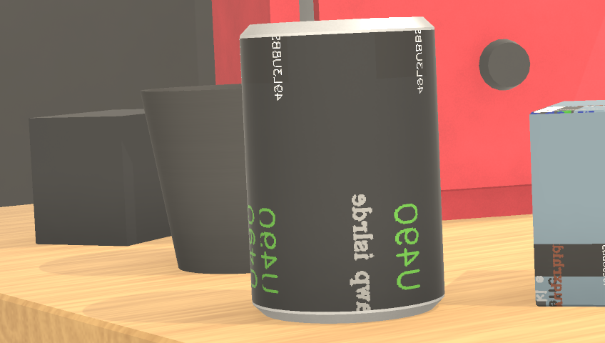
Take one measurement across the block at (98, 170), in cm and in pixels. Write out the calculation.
Actual size ≈ 7.3 cm
Edge pixels: (95, 111), (103, 245)
Apparent size = √((103 - 95)² + (245 - 111)²) = 134 px
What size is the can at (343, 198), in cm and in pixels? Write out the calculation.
Actual size ≈ 10.9 cm
Edge pixels: (336, 20), (349, 322)
Apparent size = √((349 - 336)² + (322 - 20)²) = 302 px
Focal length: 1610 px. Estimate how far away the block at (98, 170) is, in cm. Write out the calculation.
Distance from the camera = focal length · actual size / apparent size = 1610 · 7.3 / 134 = 87.7 cm
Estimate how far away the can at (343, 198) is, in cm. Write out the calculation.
Distance from the camera = focal length · actual size / apparent size = 1610 · 10.9 / 302 = 58.1 cm
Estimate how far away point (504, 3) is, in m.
0.889
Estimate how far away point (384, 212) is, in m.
0.583
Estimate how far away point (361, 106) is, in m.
0.578
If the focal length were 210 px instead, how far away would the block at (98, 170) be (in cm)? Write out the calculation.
Distance from the camera = focal length · actual size / apparent size = 210 · 7.3 / 134 = 11.4 cm
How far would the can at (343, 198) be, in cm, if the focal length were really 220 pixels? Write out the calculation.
Distance from the camera = focal length · actual size / apparent size = 220 · 10.9 / 302 = 7.9 cm
